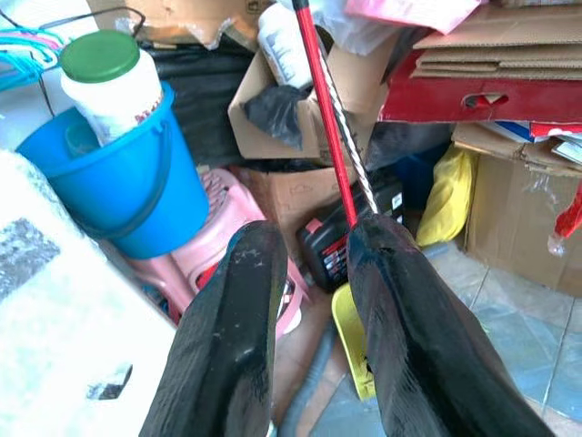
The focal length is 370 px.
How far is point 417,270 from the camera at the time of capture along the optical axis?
6.9 centimetres

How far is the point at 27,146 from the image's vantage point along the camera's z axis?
0.652 meters

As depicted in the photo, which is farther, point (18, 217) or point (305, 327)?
point (305, 327)

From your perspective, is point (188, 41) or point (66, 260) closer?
point (66, 260)

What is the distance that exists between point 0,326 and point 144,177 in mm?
320

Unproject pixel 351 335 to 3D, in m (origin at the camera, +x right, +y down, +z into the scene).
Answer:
(0.141, 0.291, 0.913)

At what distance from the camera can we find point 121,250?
694mm

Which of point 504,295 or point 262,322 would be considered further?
point 504,295

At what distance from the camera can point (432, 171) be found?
96.1 cm

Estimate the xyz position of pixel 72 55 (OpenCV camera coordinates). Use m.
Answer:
(-0.322, -0.236, 0.535)

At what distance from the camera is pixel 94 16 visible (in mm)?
790

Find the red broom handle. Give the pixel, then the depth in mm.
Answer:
[329,117], 651 mm

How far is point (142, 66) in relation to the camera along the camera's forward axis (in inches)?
21.98

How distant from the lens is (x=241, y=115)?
0.833m

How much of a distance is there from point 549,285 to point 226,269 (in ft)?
3.355

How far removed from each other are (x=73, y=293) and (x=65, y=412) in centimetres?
11.8

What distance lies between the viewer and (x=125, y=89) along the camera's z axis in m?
0.547

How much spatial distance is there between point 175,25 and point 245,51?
6.98 inches
